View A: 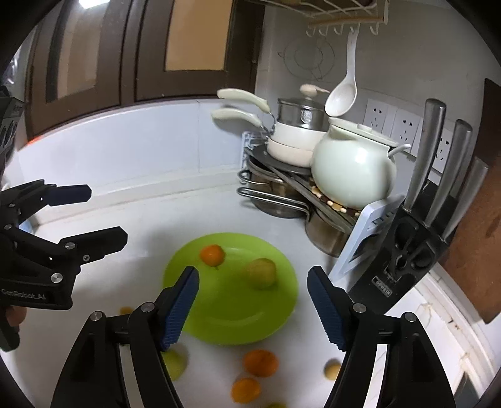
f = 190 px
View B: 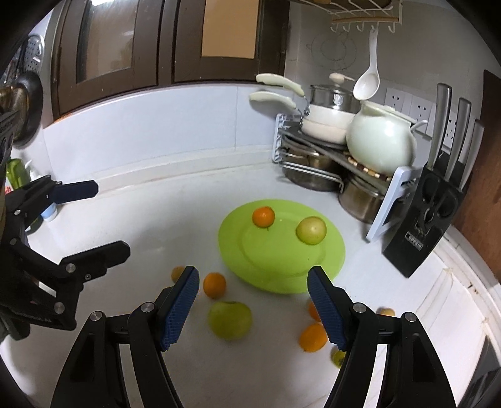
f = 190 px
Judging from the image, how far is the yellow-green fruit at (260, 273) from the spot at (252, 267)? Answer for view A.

Around 0.018 meters.

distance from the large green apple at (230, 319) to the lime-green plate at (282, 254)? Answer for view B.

About 0.152 meters, straight-line.

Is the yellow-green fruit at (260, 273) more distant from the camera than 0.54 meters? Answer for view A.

No

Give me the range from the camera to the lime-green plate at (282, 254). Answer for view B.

Looks like 0.309 meters.

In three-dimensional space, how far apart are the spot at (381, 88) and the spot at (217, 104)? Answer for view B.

About 0.465 meters.

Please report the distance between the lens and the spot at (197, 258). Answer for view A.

0.328 meters.

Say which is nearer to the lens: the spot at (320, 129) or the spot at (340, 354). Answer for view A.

It's the spot at (340, 354).

